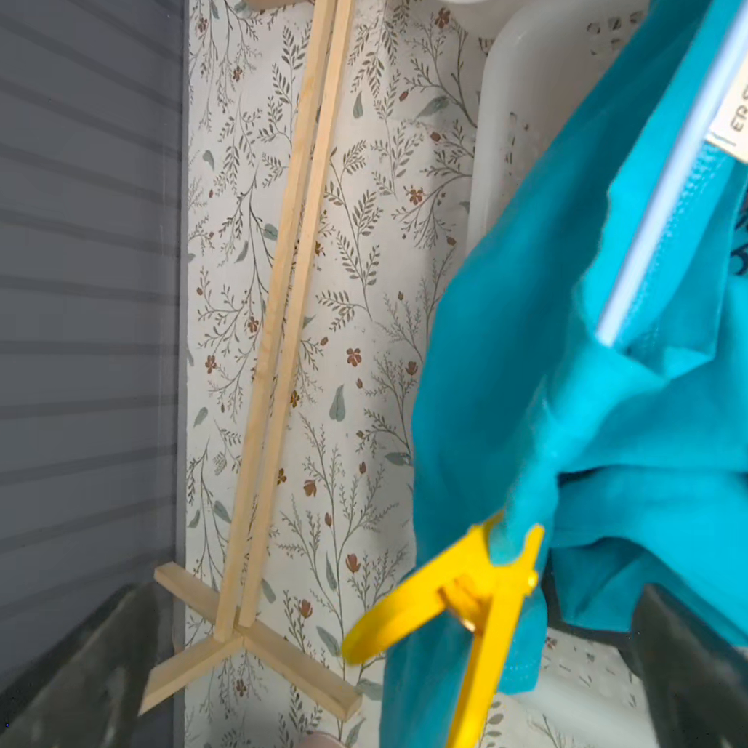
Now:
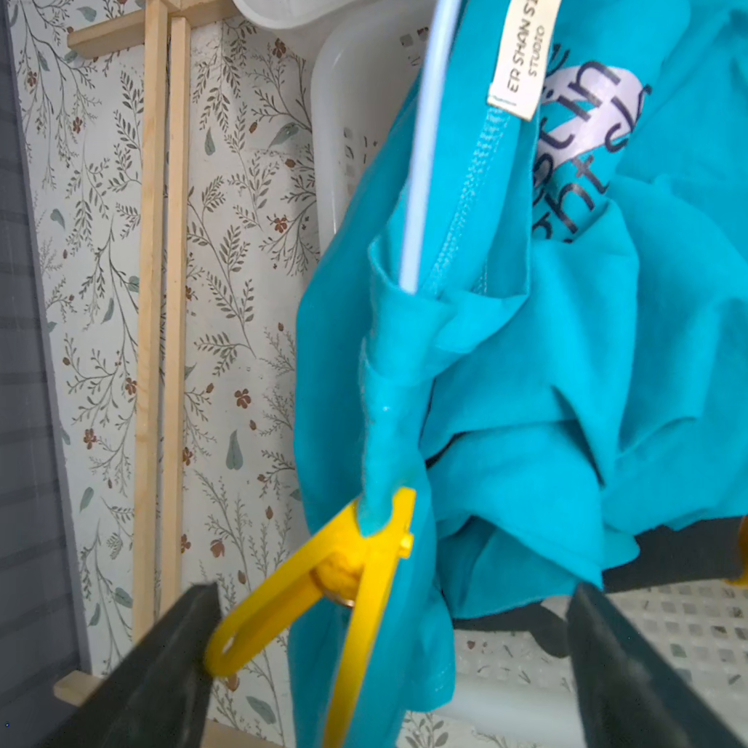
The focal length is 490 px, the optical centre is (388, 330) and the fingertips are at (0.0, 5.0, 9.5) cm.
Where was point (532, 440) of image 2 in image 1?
[705, 483]
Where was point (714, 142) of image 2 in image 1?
out of view
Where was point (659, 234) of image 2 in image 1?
out of view
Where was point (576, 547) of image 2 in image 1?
[739, 597]
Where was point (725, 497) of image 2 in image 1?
out of view
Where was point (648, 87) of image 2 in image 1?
out of view
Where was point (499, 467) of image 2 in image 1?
[664, 501]
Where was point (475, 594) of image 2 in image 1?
[600, 608]
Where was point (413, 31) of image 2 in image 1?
[604, 20]
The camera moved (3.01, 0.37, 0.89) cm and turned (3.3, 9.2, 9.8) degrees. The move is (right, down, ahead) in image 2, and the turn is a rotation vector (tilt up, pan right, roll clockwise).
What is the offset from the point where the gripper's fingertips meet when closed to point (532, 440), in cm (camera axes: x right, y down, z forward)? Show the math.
Same point in image 1: (705, 483)
Lens distortion: small
With the camera's turn undone = (705, 483) rotated by (-3.3, -9.2, -9.8) degrees = (629, 453)
Disparity in x = 629 - 532 = 97 px
Pixels from centre = 629 - 388 = 241 px
Depth = (focal length × move right - pixels from centre × move ahead) / disparity = (490 × 3.01 - 241 × 0.89) / 97 = (1474.9 - 214.49) / 97 = 1260.41 / 97 = 13.0 cm
Right of the camera ≈ 3.8 cm
Down from the camera ≈ 2.7 cm
From the fingertips = (right, down, depth) - fingertips = (3.8, 2.7, 13.0) - (0.0, 5.0, 9.5) = (3.8, -2.3, 3.5) cm
Is that point where the fingertips would close? no
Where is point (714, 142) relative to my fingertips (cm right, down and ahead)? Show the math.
Same point in image 1: out of view, so can't triangulate
Estimated depth ≈ 17.6 cm
Right of the camera ≈ 11.7 cm
Down from the camera ≈ -6.3 cm
From the fingertips = (right, down, depth) - fingertips = (11.7, -6.3, 17.6) - (0.0, 5.0, 9.5) = (11.7, -11.3, 8.1) cm
Is that point where the fingertips would close? no
